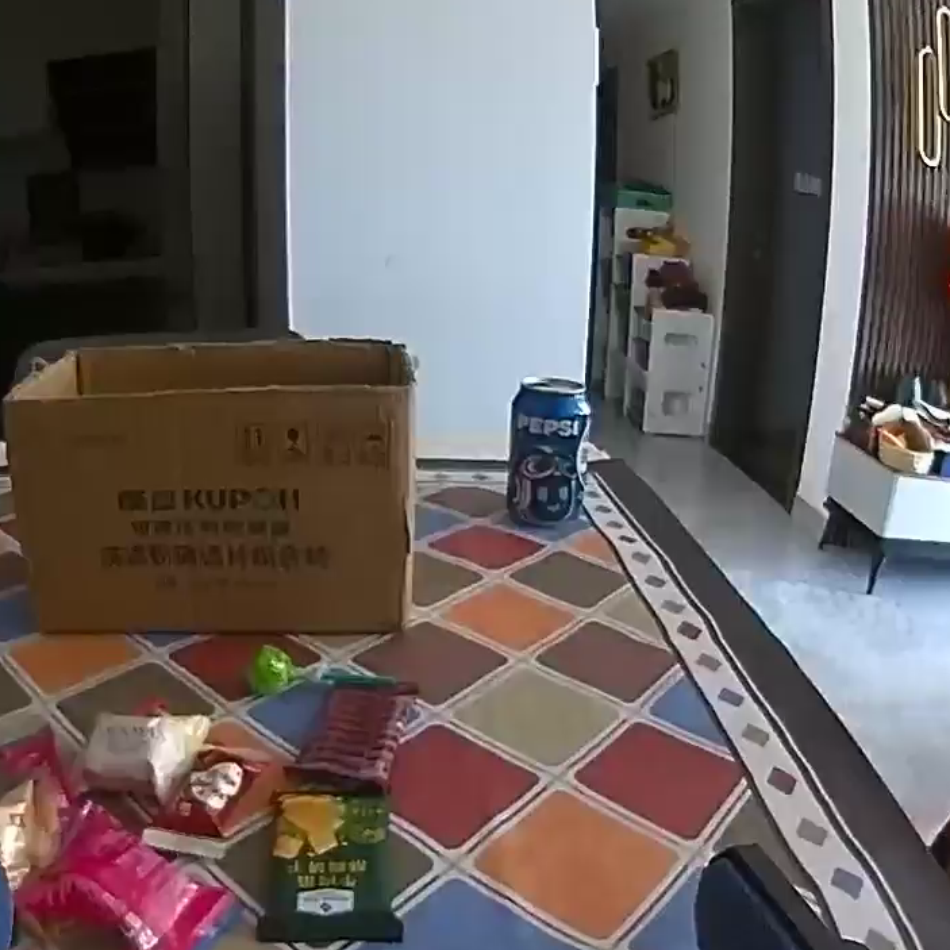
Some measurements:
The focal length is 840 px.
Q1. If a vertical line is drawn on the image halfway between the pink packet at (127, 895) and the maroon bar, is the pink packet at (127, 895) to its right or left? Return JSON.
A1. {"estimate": "left"}

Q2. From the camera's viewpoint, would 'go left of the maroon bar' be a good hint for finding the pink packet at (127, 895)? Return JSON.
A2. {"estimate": "yes"}

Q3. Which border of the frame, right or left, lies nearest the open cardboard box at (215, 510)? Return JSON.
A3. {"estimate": "left"}

